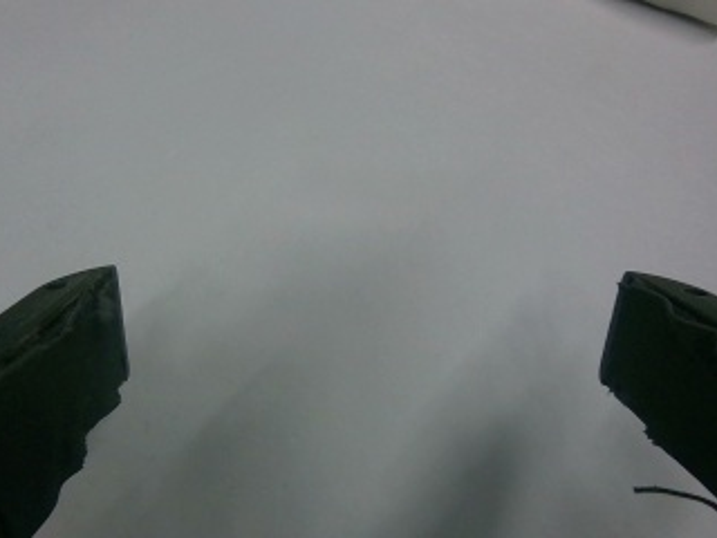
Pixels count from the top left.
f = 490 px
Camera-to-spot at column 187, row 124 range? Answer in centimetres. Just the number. 16.6
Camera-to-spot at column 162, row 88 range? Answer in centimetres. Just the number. 17.5
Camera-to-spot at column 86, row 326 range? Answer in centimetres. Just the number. 7.3
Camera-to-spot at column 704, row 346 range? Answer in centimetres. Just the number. 7.4
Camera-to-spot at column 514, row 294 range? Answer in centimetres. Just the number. 13.8
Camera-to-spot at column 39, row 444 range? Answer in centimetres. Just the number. 6.1
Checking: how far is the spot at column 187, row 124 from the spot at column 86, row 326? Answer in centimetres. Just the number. 11.2
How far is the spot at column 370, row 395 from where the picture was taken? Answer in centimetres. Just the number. 12.1
